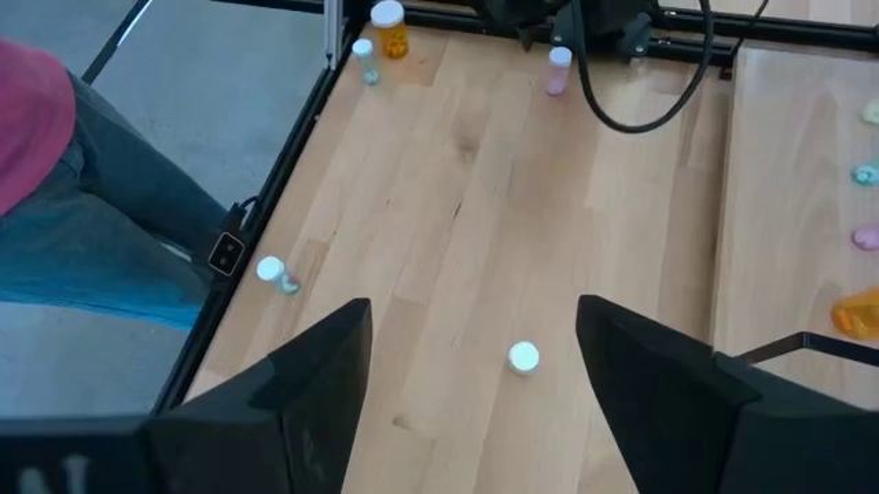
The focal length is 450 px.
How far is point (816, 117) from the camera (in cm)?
48.0
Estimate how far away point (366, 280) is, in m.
0.522
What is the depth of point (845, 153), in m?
0.460
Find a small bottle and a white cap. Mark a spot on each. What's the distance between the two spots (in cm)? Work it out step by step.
Small bottle: at (361, 48), depth: about 59.0 cm
White cap: at (523, 357), depth: about 40.4 cm
Offset across the image: about 40.6 cm
Depth offset = 59.0 - 40.4 = 18.6 cm
Distance = sqrt(offset across the image^2 + depth offset^2) = sqrt(40.6^2 + 18.6^2) = 44.7 cm
